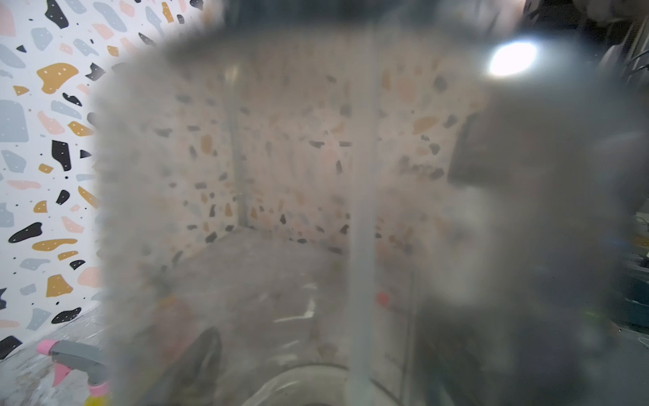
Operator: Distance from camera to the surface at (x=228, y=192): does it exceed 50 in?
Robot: Nope.
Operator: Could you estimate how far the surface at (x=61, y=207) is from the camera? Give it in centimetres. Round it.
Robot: Approx. 50 cm.
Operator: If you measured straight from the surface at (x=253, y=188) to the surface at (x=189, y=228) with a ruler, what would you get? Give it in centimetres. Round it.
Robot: Approx. 20 cm.
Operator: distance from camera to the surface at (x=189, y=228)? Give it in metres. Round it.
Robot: Approx. 0.60 m.
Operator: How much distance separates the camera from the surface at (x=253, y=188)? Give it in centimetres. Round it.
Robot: Approx. 69 cm.
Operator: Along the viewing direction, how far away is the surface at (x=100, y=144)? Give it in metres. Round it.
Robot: Approx. 0.53 m.
